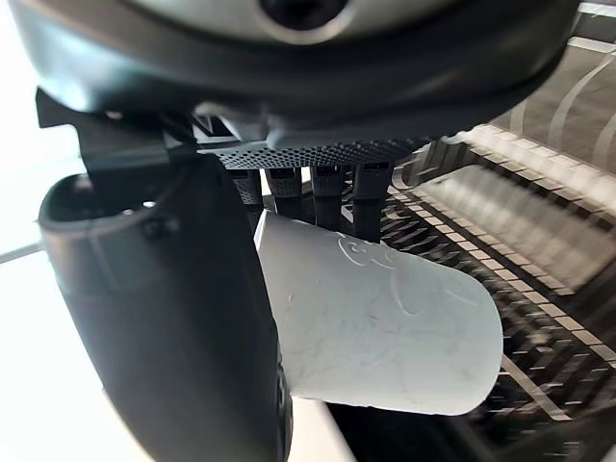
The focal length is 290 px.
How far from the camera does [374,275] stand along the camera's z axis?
0.105 metres

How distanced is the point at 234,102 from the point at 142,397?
53mm

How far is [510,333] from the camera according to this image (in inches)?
14.35

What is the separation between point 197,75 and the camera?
0.043m

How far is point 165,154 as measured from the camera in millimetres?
48

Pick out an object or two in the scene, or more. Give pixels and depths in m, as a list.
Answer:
- cup (385, 327): 0.101 m

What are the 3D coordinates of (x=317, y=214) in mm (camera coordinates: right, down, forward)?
(1, -11, 144)

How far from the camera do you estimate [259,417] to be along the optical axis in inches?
2.56

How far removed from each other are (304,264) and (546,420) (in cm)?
37.2

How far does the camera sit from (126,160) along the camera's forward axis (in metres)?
0.047

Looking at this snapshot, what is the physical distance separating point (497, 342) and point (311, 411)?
0.648 feet

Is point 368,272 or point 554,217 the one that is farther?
point 554,217

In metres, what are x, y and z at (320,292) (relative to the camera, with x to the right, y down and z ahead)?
(0.002, 0.019, 0.097)

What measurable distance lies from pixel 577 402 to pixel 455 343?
1.106 feet

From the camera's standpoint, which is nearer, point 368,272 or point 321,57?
point 321,57

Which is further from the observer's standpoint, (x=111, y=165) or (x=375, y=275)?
(x=375, y=275)

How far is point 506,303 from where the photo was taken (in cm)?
38.9

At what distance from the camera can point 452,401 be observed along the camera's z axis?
0.352 ft
